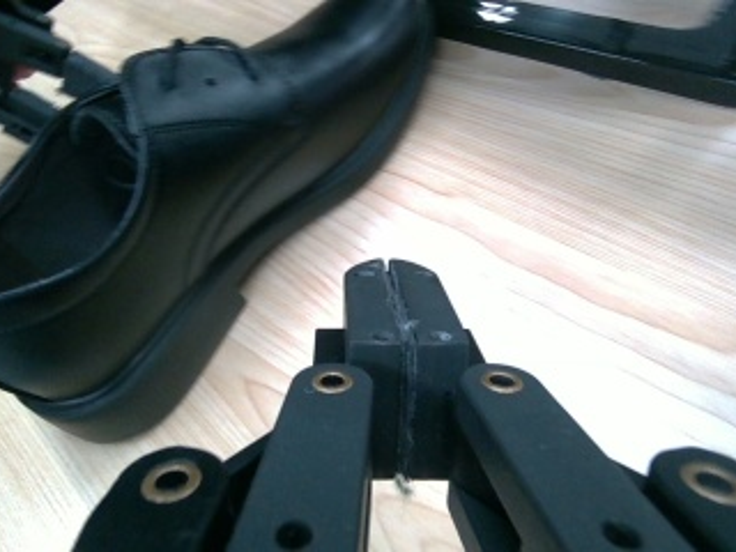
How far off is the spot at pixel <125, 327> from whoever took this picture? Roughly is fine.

around 183 millimeters

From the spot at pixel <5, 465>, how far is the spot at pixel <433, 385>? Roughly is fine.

around 241 millimeters

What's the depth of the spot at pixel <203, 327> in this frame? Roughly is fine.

around 216 millimeters

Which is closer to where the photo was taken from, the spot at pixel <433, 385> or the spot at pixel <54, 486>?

the spot at pixel <433, 385>

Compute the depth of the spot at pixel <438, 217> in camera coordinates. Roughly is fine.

around 241 millimeters

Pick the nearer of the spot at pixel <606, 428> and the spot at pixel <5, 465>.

the spot at pixel <606, 428>

